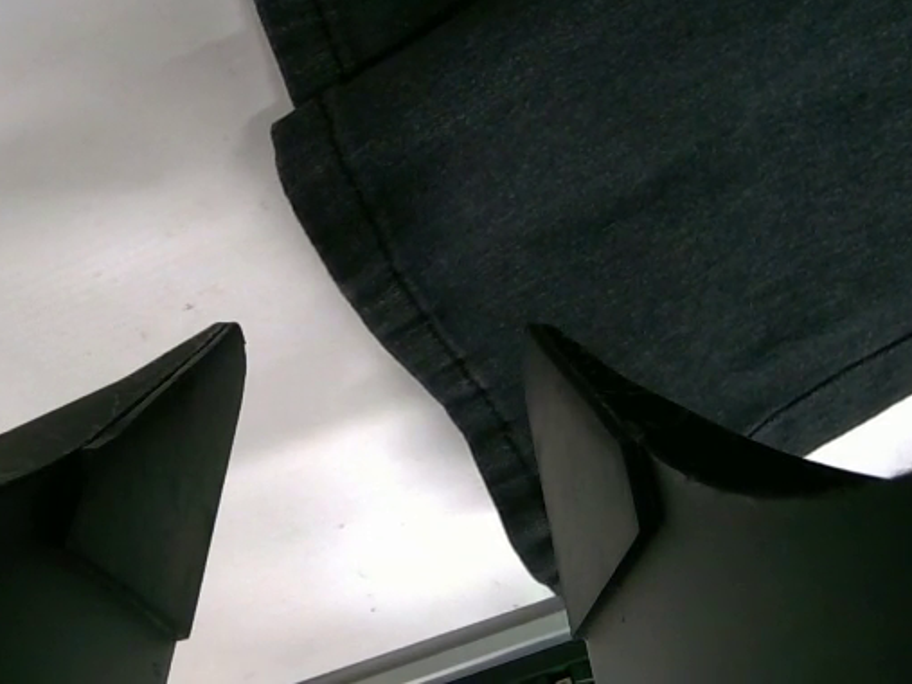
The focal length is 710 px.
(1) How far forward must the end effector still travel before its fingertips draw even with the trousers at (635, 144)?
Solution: 0.055 m
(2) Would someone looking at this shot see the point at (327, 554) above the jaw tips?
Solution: no
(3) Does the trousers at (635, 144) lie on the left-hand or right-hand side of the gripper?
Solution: right
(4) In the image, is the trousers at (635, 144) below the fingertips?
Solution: no
